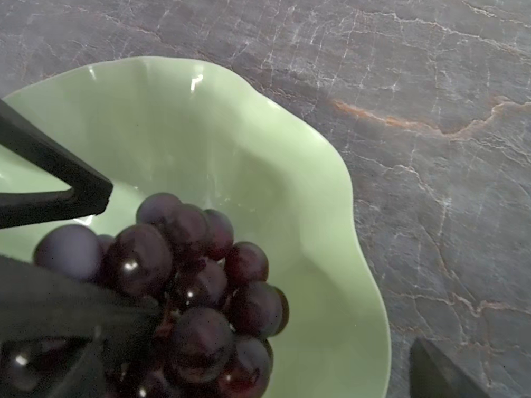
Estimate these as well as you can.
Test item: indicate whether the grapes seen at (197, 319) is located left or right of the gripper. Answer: left
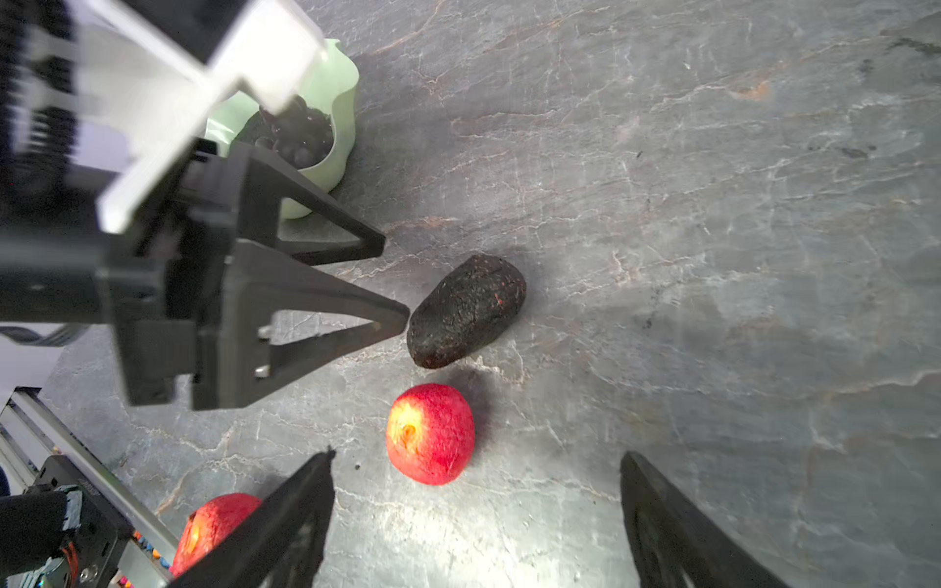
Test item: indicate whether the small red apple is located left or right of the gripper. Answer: left
